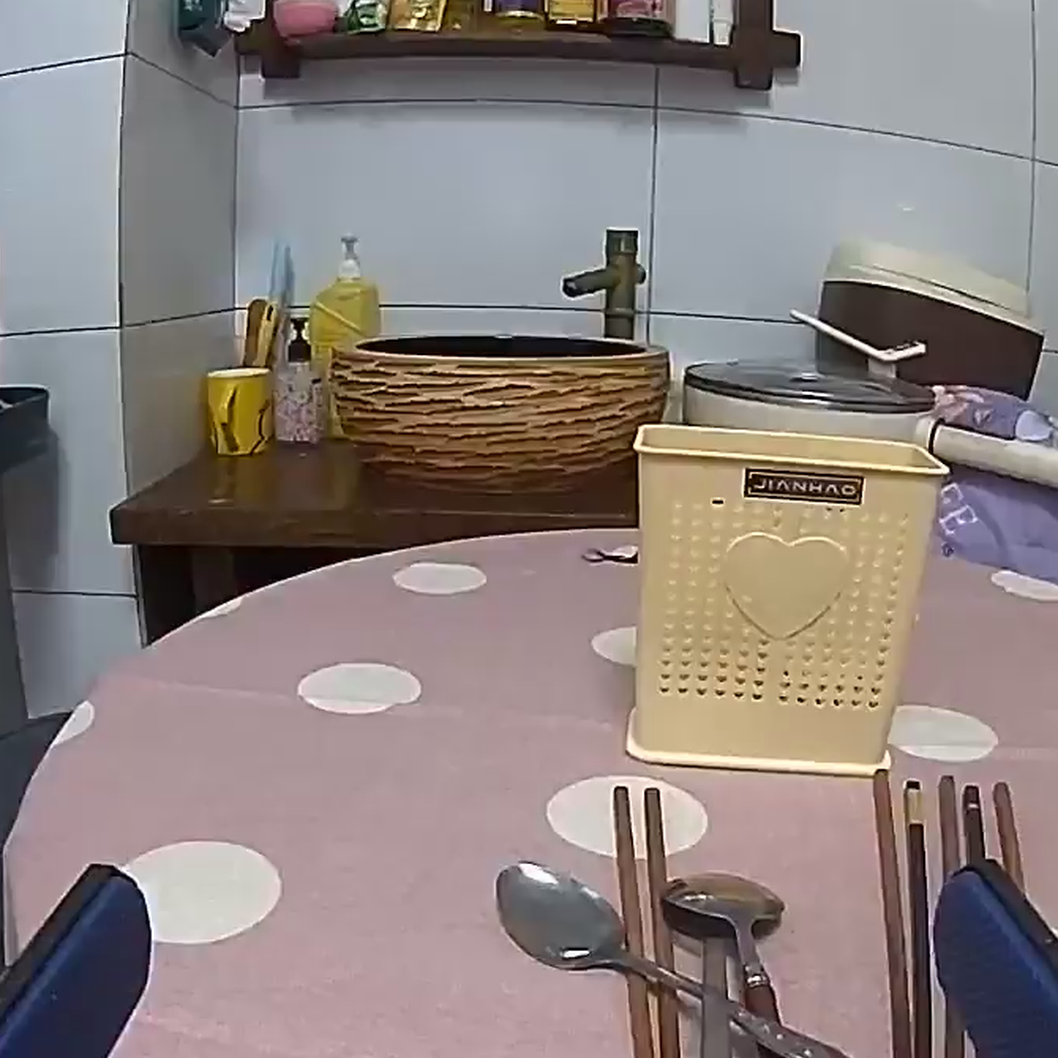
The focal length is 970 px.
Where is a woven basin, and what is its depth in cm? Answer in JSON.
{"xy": [461, 412], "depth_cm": 94.6}
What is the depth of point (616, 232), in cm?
121.8
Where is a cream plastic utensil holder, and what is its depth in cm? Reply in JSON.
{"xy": [787, 548], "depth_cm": 42.5}
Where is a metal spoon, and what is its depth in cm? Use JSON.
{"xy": [558, 919], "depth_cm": 33.5}
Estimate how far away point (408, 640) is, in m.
0.618
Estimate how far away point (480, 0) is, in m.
1.129
